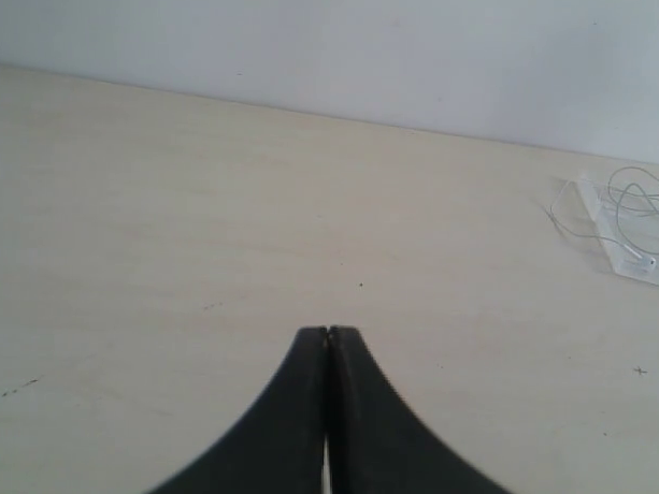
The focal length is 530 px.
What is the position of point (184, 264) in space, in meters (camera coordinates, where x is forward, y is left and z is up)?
(0.405, 0.111, -0.013)

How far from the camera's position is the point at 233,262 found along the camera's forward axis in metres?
0.42

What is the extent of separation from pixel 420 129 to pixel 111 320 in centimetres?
48.6

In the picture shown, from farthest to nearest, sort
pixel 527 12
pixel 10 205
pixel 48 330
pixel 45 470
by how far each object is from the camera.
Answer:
1. pixel 527 12
2. pixel 10 205
3. pixel 48 330
4. pixel 45 470

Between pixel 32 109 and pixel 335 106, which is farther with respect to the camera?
pixel 335 106

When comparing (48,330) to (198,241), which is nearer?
(48,330)

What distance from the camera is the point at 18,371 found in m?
0.31

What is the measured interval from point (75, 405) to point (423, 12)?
534mm

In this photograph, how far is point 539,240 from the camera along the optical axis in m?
0.53

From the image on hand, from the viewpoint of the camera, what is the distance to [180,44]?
0.61 metres

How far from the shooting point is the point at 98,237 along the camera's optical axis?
41.1 centimetres

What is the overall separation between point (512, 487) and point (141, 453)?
206 millimetres

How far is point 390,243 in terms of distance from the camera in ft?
1.57

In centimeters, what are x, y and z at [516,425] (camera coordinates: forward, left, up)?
(34.5, -11.9, -11.4)

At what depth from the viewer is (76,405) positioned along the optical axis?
11.79 inches

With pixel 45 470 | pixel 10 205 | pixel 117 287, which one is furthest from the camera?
pixel 10 205

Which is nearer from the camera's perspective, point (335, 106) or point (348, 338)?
point (348, 338)

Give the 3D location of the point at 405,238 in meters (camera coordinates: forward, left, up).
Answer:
(0.488, -0.070, 0.008)

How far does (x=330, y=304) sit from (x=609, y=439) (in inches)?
7.98

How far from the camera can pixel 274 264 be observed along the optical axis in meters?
0.42

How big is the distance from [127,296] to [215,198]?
0.472 ft

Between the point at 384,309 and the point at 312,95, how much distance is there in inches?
14.01

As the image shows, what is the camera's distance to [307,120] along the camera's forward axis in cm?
65.7
